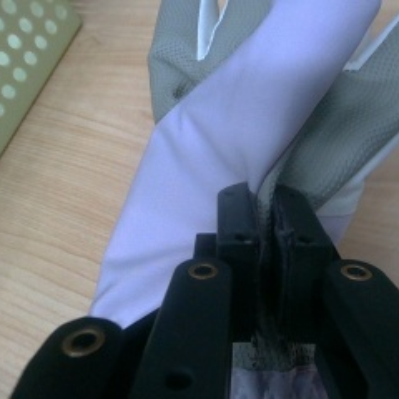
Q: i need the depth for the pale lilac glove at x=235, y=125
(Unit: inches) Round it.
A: Its depth is about 4 inches.
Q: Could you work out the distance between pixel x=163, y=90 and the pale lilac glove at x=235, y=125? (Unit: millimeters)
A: It comes to 42 millimeters.
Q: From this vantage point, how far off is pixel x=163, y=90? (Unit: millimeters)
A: Around 124 millimeters.
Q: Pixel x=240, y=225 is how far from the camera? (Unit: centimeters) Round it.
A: Roughly 8 centimeters.
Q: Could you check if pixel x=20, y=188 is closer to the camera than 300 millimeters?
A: yes
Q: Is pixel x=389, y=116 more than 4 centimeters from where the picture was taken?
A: yes
